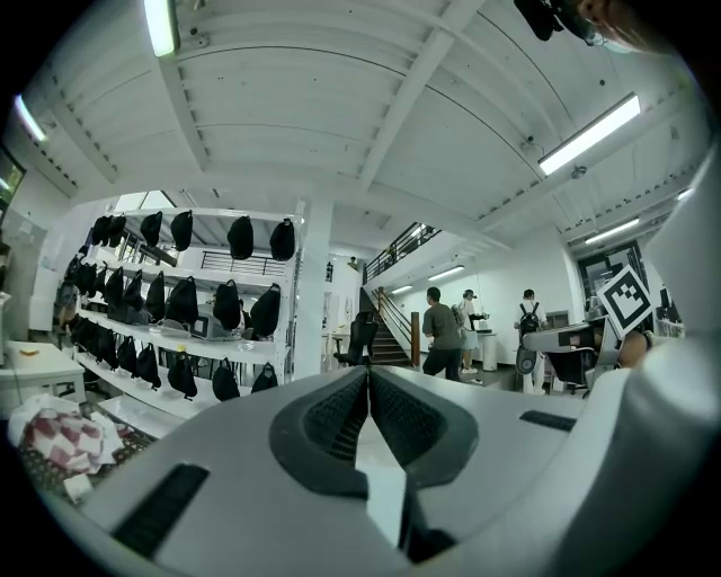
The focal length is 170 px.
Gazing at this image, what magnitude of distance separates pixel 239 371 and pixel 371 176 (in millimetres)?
3225

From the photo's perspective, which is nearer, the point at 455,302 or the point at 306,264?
the point at 306,264

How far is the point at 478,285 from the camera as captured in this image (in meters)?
3.57

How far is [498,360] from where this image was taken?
9.192ft

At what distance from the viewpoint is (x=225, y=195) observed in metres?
3.65

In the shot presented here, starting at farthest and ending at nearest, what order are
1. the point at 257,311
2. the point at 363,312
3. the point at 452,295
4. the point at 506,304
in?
the point at 452,295
the point at 506,304
the point at 363,312
the point at 257,311

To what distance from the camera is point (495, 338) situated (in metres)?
2.73

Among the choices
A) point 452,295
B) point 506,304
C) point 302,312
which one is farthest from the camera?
point 452,295

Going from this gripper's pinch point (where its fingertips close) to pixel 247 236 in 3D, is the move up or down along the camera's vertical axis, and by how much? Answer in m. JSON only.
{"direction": "up", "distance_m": 0.335}

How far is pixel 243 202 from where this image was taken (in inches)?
156.20

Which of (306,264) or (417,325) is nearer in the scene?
(306,264)

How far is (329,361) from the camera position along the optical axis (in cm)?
314.4

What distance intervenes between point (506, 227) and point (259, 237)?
3645 mm

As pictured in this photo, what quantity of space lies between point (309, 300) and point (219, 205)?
5.37m

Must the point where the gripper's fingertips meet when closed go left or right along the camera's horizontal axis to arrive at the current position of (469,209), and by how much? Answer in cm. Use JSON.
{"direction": "right", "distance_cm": 156.6}

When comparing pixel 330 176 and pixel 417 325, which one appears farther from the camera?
pixel 417 325

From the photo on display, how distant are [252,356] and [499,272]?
426.8 centimetres

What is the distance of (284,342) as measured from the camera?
842 millimetres

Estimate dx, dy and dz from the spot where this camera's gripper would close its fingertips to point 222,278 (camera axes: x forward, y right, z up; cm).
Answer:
(66.6, -77.4, 8.8)

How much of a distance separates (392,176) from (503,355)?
149.90 inches

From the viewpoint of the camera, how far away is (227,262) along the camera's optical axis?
5.69 metres

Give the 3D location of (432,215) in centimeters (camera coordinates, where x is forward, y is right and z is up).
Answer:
(208.5, 92.3, 92.8)

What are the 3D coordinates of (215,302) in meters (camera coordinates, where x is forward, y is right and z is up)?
(0.688, -0.729, -0.086)

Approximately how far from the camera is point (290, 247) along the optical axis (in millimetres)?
907

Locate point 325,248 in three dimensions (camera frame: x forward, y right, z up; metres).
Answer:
(1.525, -0.347, 0.340)

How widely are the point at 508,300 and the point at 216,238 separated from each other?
15.078 feet

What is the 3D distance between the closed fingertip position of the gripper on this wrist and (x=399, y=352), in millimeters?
4285
